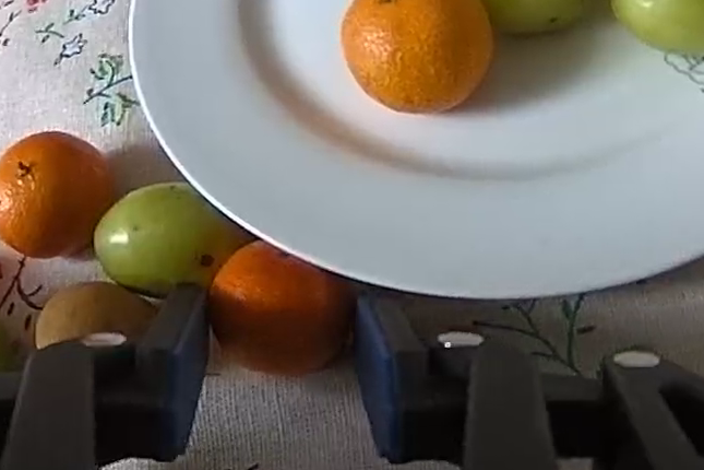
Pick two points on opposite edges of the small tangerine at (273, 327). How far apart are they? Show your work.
Actual size ≈ 2.4 cm
Edges: (253, 370), (304, 263)
Size in pixels = √((304 − 253)² + (370 − 263)²) = 119 px
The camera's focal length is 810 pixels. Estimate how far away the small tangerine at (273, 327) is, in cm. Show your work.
Depth = focal length × actual size / size in pixels = 810 × 2.4 / 119 = 16.3 cm
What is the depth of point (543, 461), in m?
0.069
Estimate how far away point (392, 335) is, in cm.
11.2
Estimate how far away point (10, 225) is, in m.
0.196
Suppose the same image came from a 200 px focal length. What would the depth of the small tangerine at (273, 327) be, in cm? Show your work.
Depth = focal length × actual size / size in pixels = 200 × 2.4 / 119 = 4.0 cm
